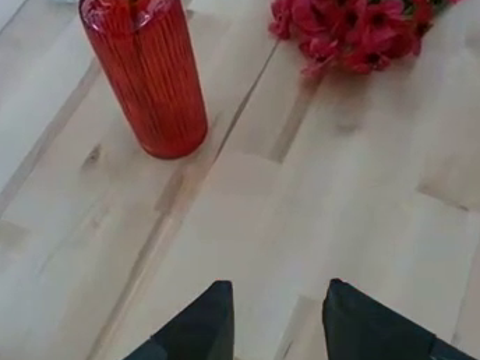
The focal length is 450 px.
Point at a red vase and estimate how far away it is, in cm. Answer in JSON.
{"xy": [130, 4], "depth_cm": 21.6}
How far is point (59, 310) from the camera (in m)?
0.278
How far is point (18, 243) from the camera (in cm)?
29.9
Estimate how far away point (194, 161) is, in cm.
31.4
